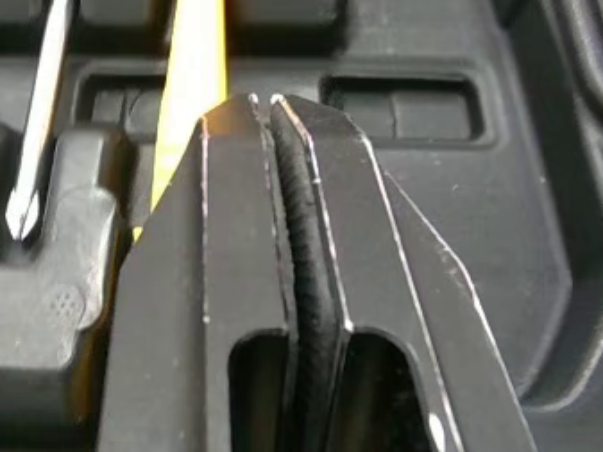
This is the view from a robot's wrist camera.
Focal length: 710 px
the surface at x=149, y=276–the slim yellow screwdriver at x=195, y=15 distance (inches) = 2.4
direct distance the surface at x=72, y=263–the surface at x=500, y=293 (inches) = 2.5
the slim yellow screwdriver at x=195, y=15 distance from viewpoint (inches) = 4.4
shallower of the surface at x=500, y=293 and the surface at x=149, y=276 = surface at x=149, y=276
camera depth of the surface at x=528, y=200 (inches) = 4.7
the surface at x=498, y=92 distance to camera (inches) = 5.0
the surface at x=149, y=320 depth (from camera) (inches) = 2.4
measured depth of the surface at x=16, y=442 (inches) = 3.8
